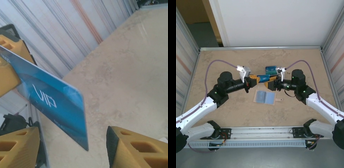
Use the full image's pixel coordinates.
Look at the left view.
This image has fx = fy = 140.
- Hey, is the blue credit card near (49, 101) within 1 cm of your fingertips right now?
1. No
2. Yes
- 1
